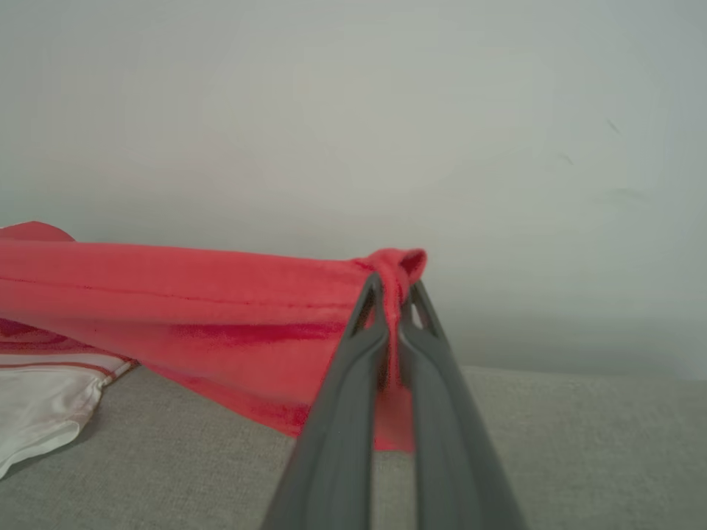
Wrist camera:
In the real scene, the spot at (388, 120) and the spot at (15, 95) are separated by 0.286 meters, point to point.
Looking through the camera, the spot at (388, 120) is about 0.253 meters away.
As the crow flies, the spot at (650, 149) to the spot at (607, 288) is 0.143 meters.
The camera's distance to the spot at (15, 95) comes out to 0.285 meters.
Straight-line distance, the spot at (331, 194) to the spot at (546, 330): 0.273 meters.
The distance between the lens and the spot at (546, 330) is 0.375 meters.
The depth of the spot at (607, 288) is 0.325 meters.
